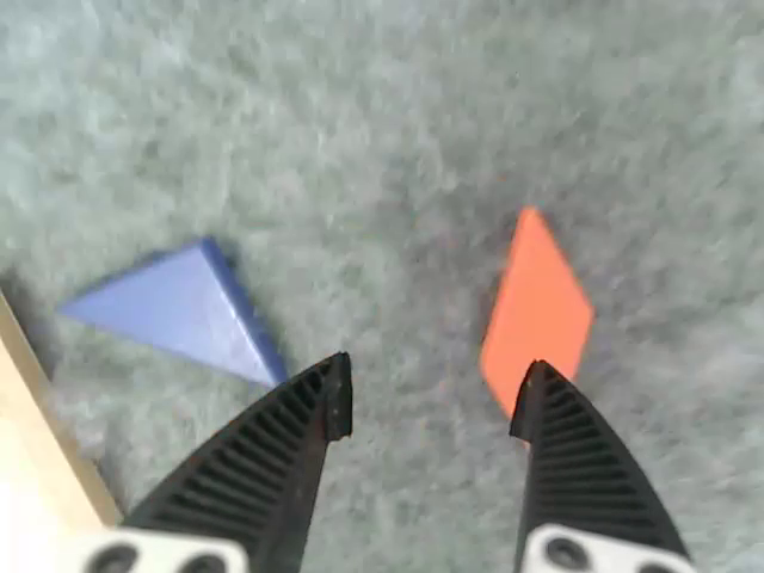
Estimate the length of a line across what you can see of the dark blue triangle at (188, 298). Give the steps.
Real size: about 3.3 cm
Edge pixels: (170, 350), (209, 239)
Size in pixels = sqrt((209 - 170)^2 + (350 - 239)^2) = 118 px
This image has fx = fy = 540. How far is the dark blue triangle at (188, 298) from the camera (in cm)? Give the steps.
Depth = focal length * real size / size in pixels = 540 * 3.3 / 118 = 15.1 cm
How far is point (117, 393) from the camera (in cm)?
15.8
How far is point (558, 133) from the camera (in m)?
0.15
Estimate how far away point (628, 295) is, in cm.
16.0
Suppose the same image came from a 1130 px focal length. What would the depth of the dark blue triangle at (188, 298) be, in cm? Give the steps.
Depth = focal length * real size / size in pixels = 1130 * 3.3 / 118 = 31.6 cm
